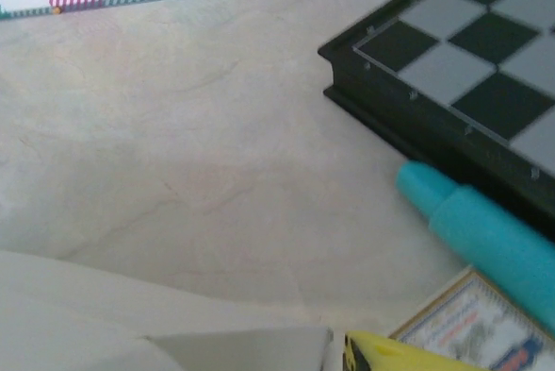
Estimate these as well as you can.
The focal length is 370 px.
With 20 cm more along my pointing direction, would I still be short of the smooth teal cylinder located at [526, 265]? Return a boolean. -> False
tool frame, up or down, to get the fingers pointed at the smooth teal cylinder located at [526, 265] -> Down
